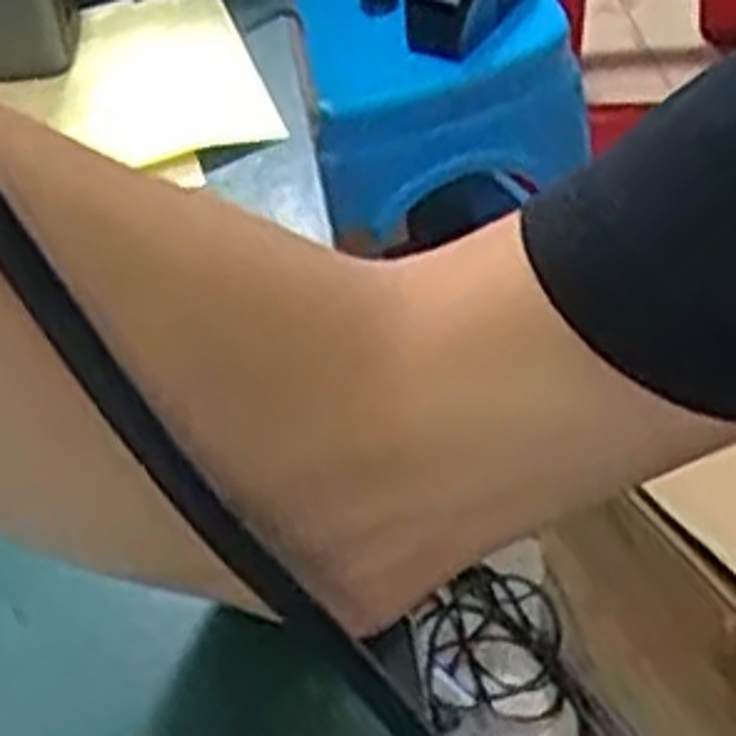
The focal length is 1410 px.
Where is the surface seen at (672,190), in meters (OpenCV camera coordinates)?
(0.056, -0.033, 0.266)

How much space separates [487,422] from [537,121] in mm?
908

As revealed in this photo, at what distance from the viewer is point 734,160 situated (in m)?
0.260

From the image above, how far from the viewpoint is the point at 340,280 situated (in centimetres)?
28.0

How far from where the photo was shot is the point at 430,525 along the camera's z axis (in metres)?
0.296

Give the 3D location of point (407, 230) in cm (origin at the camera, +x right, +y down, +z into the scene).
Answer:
(3.2, -11.1, 114.2)

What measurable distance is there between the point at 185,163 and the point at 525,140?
2.362 ft

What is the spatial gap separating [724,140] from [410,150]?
838mm

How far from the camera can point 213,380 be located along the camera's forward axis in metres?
0.252

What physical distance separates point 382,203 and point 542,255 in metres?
0.824

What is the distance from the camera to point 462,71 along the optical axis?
1102mm

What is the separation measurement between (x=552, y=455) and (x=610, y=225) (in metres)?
0.048

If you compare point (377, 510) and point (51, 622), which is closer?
point (377, 510)

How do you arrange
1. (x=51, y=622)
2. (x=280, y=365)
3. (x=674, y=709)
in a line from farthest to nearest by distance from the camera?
(x=674, y=709) → (x=51, y=622) → (x=280, y=365)

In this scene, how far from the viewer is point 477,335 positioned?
0.906ft

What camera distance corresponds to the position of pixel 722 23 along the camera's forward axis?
6.143ft

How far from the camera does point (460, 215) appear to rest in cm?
115.9

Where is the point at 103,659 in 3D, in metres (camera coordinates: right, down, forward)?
(-0.062, 0.069, 0.332)

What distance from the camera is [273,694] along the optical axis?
12.75 inches

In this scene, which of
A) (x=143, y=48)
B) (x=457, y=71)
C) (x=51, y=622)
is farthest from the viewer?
(x=457, y=71)

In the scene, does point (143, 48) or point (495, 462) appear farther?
point (143, 48)

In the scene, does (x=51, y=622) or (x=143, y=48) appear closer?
(x=51, y=622)

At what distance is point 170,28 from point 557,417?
32.4 centimetres
